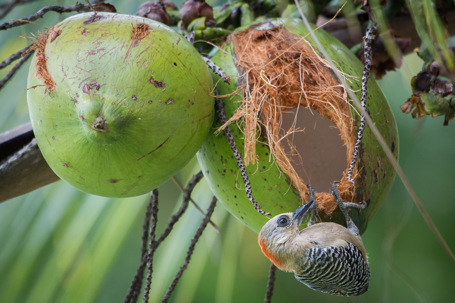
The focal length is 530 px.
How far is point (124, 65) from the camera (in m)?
0.42
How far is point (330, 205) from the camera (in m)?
0.50
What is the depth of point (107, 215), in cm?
68.1
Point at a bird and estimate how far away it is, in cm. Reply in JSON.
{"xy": [318, 248], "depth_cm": 48.4}
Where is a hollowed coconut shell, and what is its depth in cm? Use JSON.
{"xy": [261, 110], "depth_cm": 49.8}
